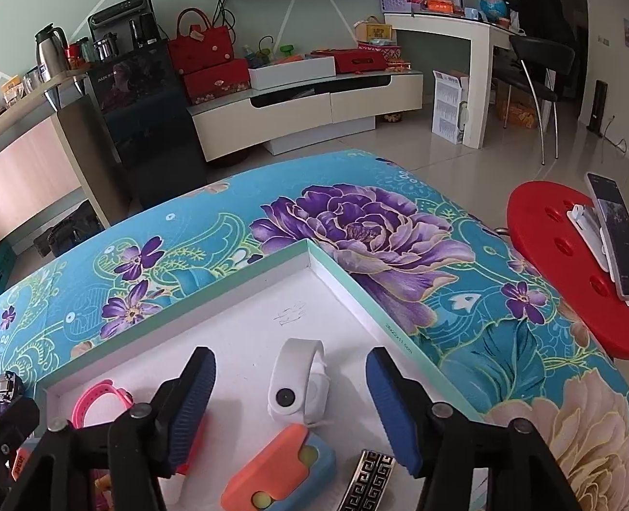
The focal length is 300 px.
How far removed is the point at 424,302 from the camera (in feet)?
0.725

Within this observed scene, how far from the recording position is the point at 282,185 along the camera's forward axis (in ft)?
1.179

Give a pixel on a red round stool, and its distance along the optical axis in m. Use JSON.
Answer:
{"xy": [536, 222], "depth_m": 0.292}

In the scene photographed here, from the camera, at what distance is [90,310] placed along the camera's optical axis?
0.248m

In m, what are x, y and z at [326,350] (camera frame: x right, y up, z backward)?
(0.009, -0.067, -0.203)

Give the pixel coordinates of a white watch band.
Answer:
(297,389)

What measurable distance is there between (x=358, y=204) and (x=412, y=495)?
0.905 feet

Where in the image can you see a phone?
(619, 239)

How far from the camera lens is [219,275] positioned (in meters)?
0.268

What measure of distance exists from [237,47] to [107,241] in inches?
54.15

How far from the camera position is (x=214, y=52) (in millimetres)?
1076

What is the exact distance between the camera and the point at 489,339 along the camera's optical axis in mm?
189

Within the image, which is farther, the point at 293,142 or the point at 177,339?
the point at 293,142

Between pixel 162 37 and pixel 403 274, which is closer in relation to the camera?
pixel 403 274

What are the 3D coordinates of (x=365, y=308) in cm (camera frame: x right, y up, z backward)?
(3.6, -3.7, -20.7)

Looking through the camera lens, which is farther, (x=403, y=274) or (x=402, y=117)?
(x=402, y=117)

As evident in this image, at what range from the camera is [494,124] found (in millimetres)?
1762

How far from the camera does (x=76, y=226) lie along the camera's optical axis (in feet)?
2.793

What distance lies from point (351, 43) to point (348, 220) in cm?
175.7

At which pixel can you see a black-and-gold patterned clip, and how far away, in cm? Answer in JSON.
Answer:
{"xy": [358, 505], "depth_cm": 11.3}

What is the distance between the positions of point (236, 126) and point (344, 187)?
101.7 centimetres
